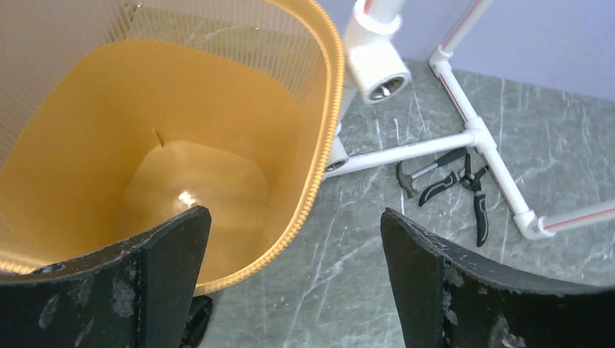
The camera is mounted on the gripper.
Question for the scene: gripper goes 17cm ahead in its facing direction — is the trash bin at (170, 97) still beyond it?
Yes.

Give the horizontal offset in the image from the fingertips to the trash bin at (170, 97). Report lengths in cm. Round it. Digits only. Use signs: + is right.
-17

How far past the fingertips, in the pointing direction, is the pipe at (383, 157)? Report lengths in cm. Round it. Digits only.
28

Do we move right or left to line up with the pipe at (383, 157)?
right

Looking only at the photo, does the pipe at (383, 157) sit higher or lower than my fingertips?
Higher.

